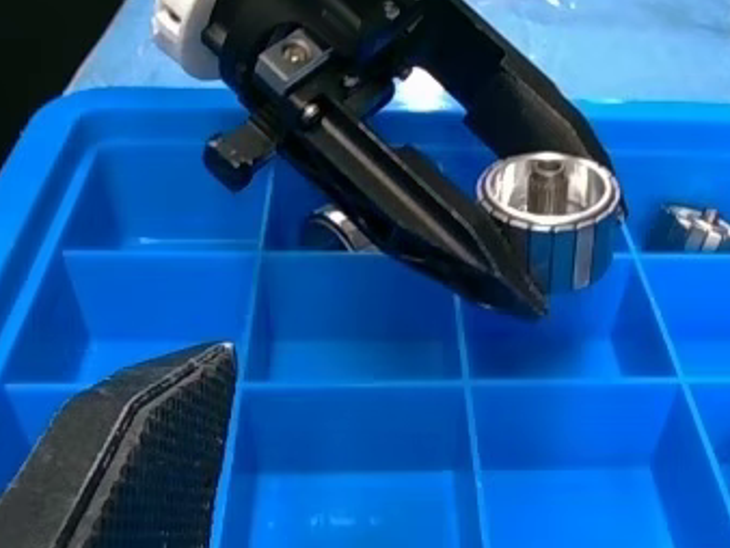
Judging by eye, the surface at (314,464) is 22 centimetres from the camera.
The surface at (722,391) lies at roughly 20 centimetres from the camera.
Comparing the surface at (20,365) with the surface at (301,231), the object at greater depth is the surface at (301,231).
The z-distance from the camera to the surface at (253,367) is 22 centimetres.
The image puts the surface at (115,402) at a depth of 8 centimetres.
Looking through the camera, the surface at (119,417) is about 8 centimetres away.
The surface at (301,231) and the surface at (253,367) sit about 6 centimetres from each other.
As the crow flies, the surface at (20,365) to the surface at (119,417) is 14 centimetres.
